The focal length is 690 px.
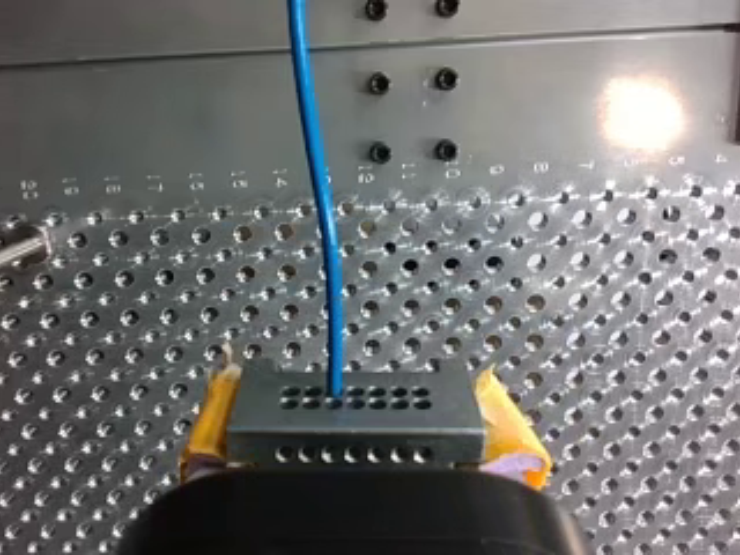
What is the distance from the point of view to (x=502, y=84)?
31.6cm

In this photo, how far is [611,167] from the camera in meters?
0.325

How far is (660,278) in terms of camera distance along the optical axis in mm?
338

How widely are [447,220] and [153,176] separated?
5.52 inches

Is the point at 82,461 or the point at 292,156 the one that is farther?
the point at 82,461

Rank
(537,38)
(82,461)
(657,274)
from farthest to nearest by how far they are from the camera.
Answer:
(82,461) > (657,274) > (537,38)

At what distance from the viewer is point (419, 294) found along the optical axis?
34.0 centimetres

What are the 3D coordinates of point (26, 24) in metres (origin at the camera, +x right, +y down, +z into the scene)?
(-0.153, -0.113, 0.310)

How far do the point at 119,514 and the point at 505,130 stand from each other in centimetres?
28.2

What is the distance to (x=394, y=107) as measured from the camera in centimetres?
31.9

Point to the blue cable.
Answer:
(322,195)

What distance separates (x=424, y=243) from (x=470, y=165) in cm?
4.2

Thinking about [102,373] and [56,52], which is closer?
[56,52]

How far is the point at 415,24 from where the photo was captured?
310 millimetres

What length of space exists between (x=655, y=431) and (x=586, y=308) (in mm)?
76

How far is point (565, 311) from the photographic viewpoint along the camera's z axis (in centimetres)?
34.2

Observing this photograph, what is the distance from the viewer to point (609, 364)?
1.145ft

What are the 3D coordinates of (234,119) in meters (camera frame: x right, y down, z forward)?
(-0.062, -0.073, 0.320)

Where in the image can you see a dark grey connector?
[354, 417]
